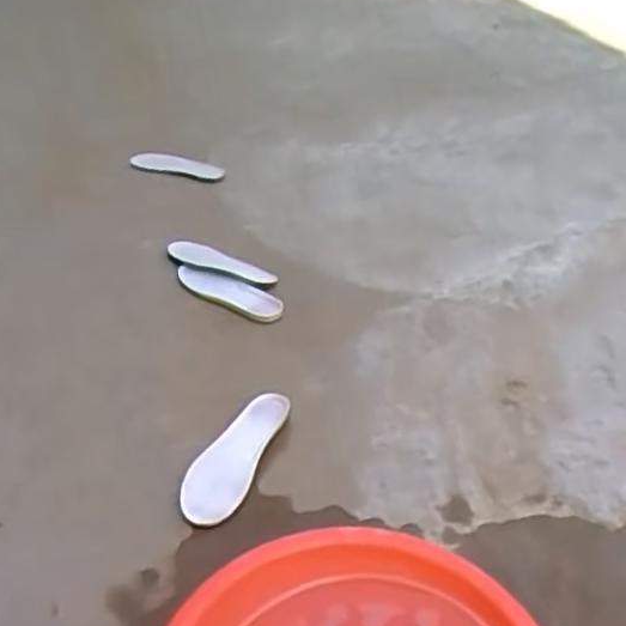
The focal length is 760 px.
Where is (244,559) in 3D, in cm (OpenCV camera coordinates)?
(-6.6, 24.0, 74.0)

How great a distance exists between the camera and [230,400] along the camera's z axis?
115.9 cm

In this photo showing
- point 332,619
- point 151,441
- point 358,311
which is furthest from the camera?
point 358,311

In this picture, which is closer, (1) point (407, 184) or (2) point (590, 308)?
(2) point (590, 308)

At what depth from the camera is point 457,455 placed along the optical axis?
3.314 feet

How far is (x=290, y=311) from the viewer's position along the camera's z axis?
1272 mm

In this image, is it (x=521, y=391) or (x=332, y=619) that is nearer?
(x=332, y=619)

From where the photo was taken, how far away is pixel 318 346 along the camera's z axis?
1.209m

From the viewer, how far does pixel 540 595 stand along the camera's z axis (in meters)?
0.835

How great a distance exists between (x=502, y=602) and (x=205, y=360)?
656 millimetres

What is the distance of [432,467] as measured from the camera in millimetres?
991

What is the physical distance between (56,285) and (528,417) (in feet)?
2.954

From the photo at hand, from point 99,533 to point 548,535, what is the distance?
0.537 metres

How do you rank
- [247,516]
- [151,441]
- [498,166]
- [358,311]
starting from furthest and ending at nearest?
[498,166] > [358,311] > [151,441] > [247,516]

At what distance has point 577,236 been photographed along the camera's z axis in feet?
4.781

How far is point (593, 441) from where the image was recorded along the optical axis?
3.416 feet

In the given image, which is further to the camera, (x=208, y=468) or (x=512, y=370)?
(x=512, y=370)

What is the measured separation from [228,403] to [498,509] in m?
0.436

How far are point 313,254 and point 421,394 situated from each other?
1.359 ft

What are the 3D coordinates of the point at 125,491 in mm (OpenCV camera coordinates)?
(-237, 225, 965)

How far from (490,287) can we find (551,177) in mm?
507

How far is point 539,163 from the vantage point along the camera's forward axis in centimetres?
177.1

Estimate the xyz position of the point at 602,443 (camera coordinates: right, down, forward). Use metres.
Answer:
(0.399, 0.180, 1.035)
